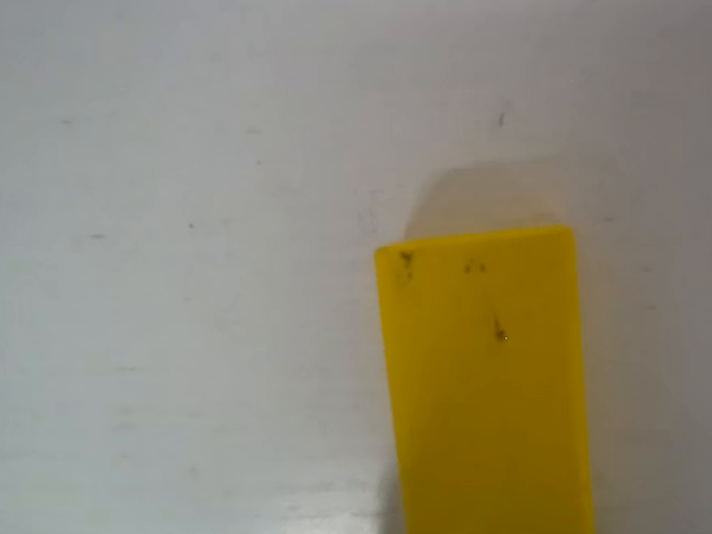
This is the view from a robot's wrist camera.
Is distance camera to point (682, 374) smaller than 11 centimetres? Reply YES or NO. YES
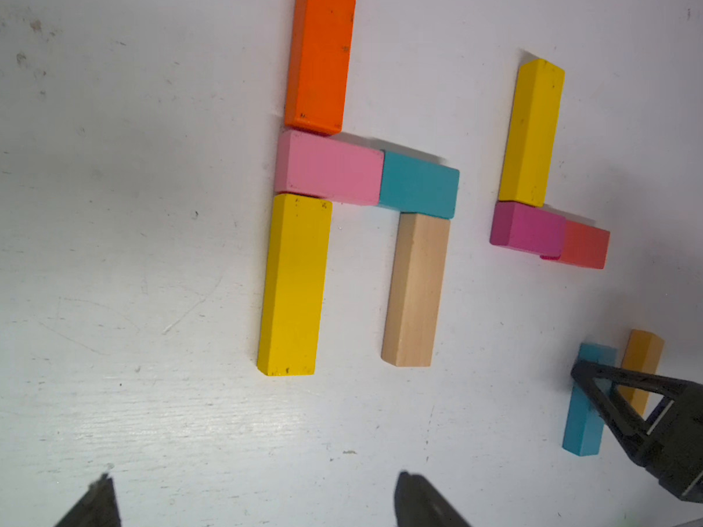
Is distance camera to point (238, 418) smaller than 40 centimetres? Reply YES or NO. YES
